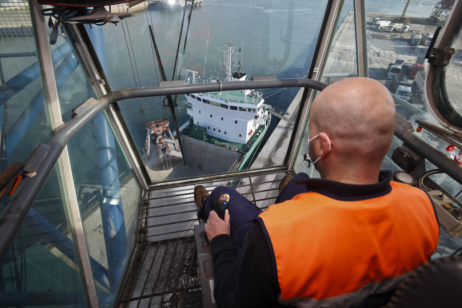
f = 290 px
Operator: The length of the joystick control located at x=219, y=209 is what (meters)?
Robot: 0.196
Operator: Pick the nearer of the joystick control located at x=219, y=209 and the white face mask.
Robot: white face mask
